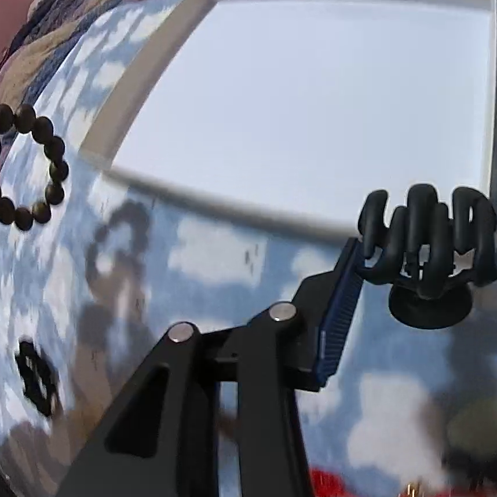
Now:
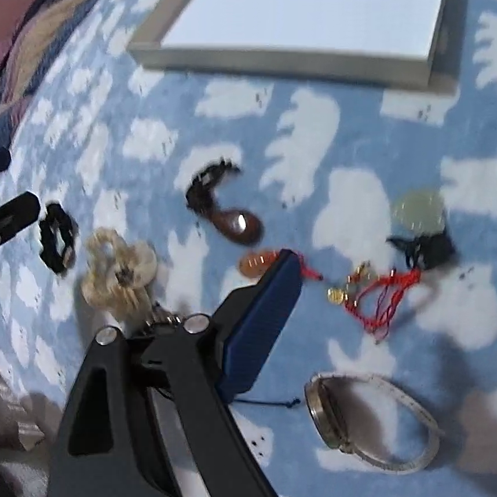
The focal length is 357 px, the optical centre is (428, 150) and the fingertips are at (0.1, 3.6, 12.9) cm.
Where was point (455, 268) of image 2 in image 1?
out of view
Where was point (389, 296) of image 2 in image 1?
out of view
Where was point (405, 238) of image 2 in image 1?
[465, 457]
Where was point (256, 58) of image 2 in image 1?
[240, 207]
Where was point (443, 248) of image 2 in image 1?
out of view
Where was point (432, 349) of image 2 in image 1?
out of view
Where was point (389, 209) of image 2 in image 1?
[442, 425]
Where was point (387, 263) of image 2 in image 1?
[444, 480]
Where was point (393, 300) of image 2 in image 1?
out of view
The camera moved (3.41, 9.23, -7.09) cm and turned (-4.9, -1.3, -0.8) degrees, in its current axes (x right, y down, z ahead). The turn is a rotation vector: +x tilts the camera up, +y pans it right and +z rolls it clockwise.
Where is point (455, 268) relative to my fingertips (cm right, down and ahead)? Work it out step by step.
In image 1: out of view, so can't triangulate
Depth ≈ 21.1 cm
Right of the camera ≈ 1.6 cm
Down from the camera ≈ 7.3 cm
From the fingertips = (right, down, depth) - fingertips = (1.6, 7.3, 21.1) - (0.1, 3.6, 12.9) = (1.5, 3.7, 8.2) cm
Would the fingertips close on that exact spot? no
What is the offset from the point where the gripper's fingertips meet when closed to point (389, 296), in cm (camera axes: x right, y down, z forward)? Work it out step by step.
In image 1: out of view, so can't triangulate
Depth ≈ 20.2 cm
Right of the camera ≈ -2.4 cm
Down from the camera ≈ 8.8 cm
From the fingertips = (right, down, depth) - fingertips = (-2.4, 8.8, 20.2) - (0.1, 3.6, 12.9) = (-2.5, 5.2, 7.3) cm
Would the fingertips close on that exact spot? no
